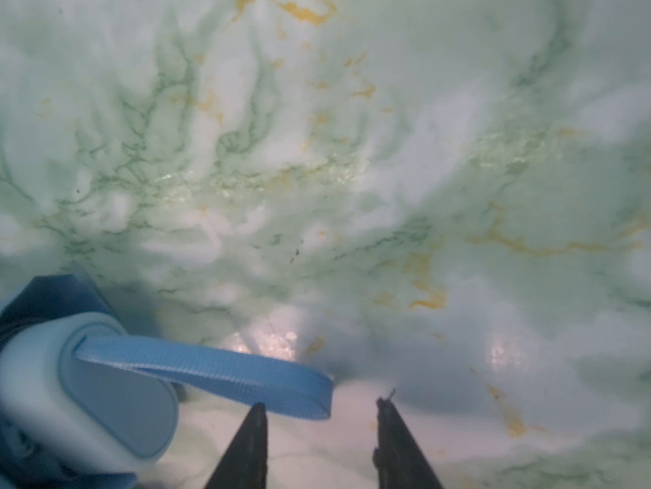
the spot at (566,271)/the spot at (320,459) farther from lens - the spot at (320,459)
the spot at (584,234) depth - 86 mm
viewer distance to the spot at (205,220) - 105 mm
